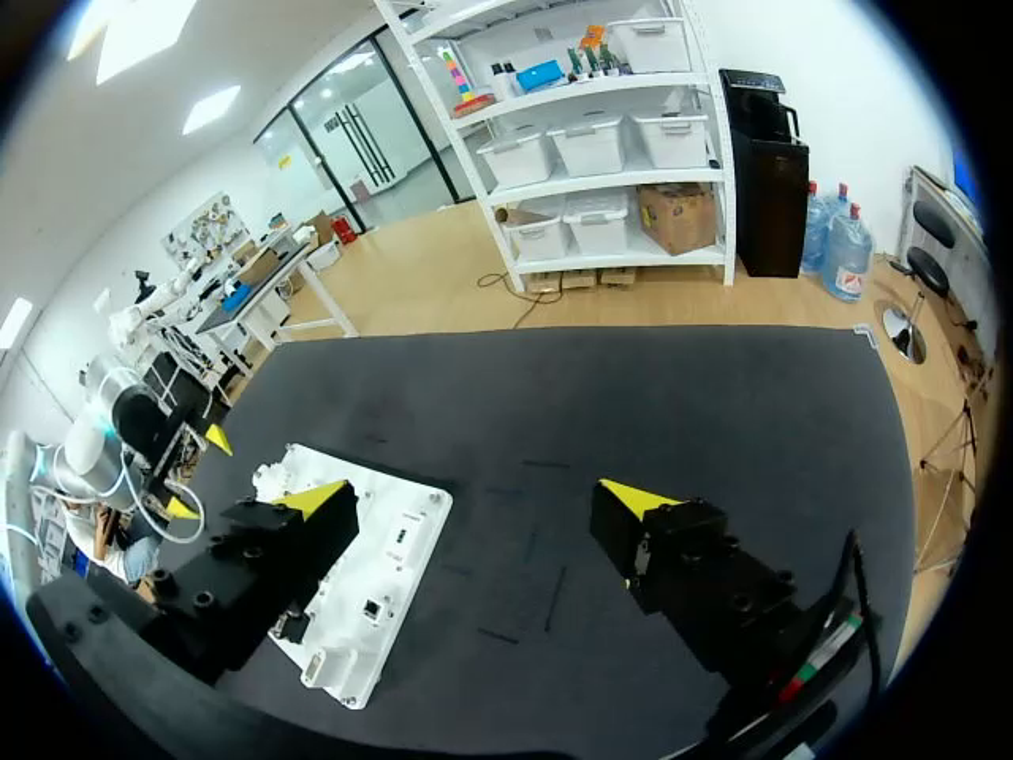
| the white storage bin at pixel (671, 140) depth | 86 cm |
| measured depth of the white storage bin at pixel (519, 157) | 120 cm |
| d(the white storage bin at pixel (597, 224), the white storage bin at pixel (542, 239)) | 28 cm |
